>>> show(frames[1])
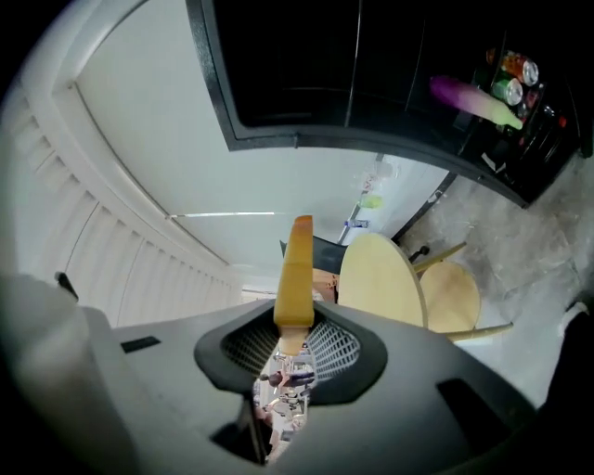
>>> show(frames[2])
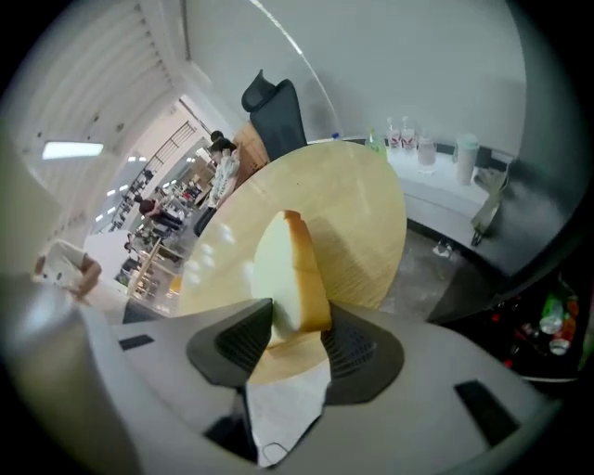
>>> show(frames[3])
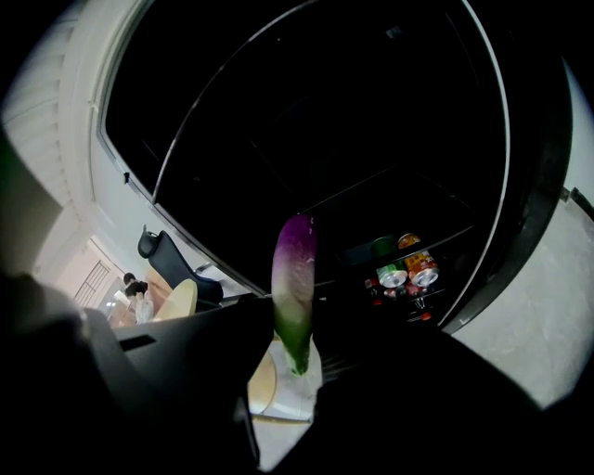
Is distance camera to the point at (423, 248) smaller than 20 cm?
yes
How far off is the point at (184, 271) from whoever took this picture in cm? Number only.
87.8
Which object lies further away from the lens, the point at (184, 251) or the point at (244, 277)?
point at (184, 251)
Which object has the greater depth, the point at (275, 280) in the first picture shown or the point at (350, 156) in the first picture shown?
point at (275, 280) in the first picture shown
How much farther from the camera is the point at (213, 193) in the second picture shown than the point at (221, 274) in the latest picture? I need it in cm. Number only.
23.9
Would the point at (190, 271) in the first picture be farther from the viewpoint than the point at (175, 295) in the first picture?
yes
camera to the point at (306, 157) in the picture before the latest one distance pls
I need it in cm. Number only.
34.6
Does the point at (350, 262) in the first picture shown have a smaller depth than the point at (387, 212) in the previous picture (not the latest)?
no
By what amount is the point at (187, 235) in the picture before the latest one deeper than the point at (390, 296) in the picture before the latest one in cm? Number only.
285.4
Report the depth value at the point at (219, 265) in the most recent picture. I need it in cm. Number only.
19.5
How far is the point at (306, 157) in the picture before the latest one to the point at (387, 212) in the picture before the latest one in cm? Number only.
27.5
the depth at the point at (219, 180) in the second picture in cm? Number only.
138.5
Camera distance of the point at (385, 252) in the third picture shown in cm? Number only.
29.1
